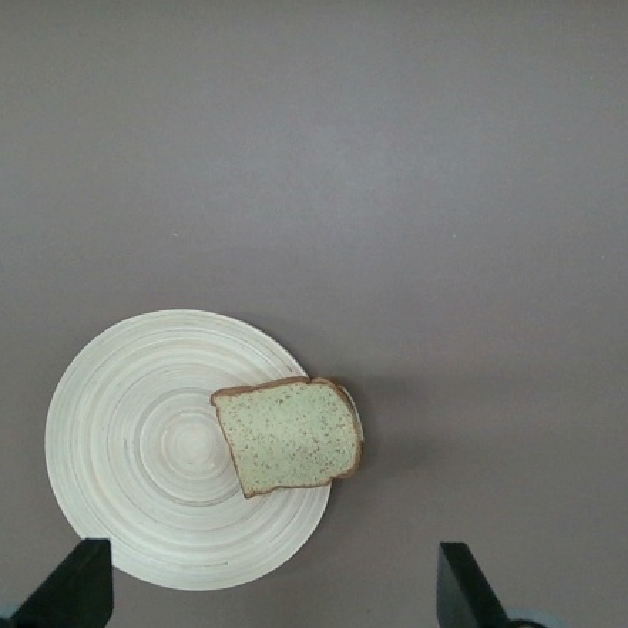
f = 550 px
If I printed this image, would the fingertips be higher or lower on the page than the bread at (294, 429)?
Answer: Lower.
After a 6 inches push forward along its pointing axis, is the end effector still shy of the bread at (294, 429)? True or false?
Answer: True.
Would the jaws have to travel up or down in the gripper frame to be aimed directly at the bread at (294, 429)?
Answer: Down.
